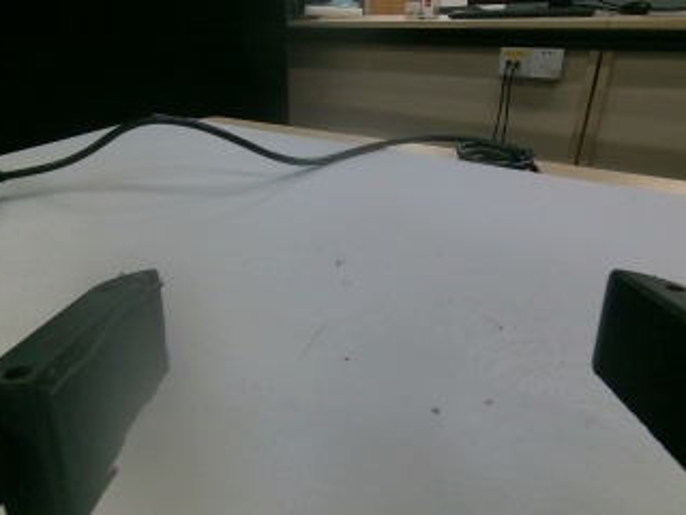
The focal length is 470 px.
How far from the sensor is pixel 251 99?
1.391 m

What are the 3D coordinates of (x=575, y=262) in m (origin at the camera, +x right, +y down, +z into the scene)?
(0.139, 0.003, 0.281)

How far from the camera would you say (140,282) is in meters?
0.084

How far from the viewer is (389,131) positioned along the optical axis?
1.667 metres

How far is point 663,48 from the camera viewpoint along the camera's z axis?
120.0cm

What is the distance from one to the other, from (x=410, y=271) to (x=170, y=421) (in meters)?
0.155

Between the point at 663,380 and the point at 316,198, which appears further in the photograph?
the point at 316,198

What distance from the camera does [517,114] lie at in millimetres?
1431

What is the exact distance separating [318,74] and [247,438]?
171.4cm

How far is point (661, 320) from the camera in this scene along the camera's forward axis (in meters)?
0.071

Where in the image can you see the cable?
(236, 140)

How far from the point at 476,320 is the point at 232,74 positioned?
1.266m

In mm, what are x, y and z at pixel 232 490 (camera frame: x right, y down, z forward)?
(-37, 78, 155)

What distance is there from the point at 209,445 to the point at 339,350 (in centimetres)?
7.1

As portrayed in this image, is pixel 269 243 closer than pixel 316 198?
Yes

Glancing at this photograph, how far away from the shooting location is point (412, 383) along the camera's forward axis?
0.647 feet

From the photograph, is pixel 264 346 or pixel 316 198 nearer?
pixel 264 346

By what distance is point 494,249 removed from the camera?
29.7 cm
